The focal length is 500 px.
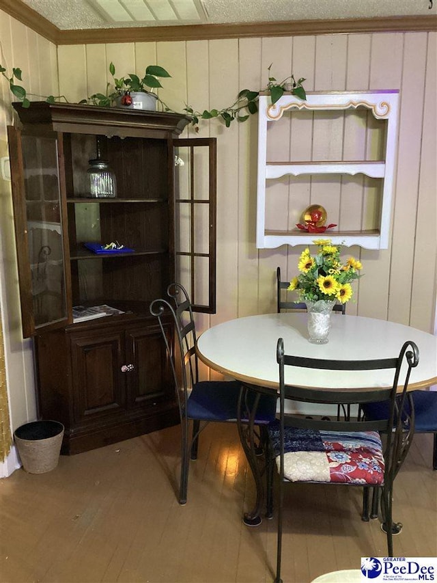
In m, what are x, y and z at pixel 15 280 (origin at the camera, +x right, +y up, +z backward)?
(-1.06, 0.06, -2.62)

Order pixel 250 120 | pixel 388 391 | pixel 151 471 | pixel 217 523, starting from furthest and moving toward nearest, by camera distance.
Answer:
pixel 250 120 > pixel 151 471 > pixel 217 523 > pixel 388 391

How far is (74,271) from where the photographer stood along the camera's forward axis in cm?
321

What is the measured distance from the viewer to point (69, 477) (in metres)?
2.56

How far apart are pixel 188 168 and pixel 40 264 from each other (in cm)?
115

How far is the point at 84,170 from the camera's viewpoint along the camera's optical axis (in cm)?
311

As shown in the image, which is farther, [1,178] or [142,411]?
[142,411]

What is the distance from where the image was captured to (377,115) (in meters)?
2.80

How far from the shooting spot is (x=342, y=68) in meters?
2.94

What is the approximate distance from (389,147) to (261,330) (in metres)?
1.28

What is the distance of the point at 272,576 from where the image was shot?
1.91 m

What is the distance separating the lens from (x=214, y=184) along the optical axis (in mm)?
2842

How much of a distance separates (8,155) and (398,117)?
218cm

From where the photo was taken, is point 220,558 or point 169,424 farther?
point 169,424

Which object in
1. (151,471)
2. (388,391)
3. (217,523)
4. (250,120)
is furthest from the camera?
(250,120)

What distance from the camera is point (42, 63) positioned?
2914 millimetres

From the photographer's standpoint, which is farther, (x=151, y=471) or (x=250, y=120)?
(x=250, y=120)

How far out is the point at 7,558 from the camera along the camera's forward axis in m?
2.01

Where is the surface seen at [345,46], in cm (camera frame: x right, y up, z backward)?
(74, 143, -292)

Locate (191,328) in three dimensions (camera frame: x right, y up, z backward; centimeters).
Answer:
(-15, -20, -271)

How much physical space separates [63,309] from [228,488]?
1.24 m

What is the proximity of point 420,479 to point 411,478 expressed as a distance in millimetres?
43

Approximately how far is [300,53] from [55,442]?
8.50 ft
